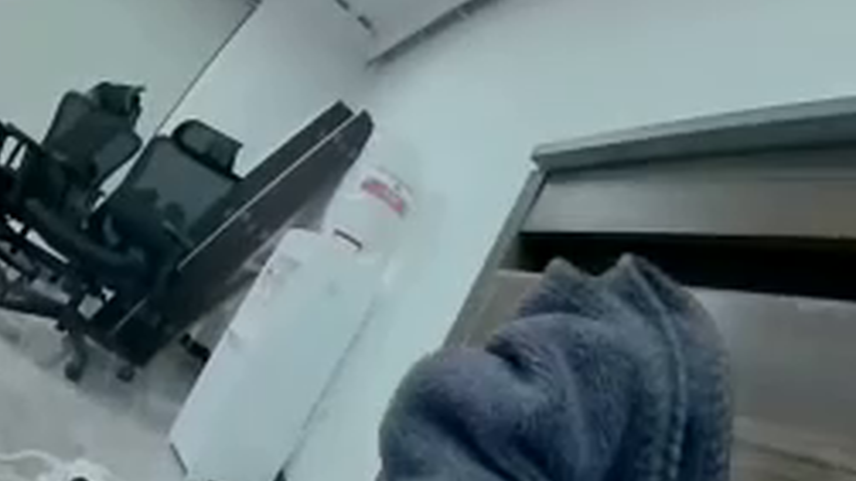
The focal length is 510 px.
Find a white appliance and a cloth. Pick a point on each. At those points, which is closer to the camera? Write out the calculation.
White appliance: pixel (247, 417), depth ~ 137.1 cm
Cloth: pixel (595, 417), depth ~ 10.2 cm
Comparison: 10.2 < 137.1
Closer to the camera: cloth
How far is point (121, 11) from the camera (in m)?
2.71
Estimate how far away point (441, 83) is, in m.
2.40
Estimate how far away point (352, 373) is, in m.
1.52
